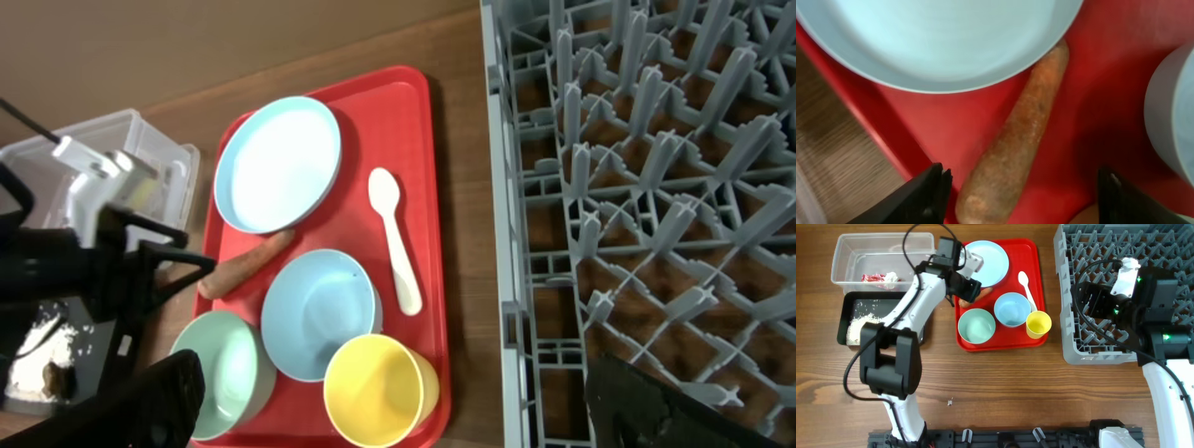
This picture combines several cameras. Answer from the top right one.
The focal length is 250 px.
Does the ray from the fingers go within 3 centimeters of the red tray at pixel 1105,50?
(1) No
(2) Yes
1
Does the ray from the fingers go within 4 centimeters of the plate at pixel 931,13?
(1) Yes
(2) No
2
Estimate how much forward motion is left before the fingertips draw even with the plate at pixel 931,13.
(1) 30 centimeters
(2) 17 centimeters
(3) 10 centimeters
3
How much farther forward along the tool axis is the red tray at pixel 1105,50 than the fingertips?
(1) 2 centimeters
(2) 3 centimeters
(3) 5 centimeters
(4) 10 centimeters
4
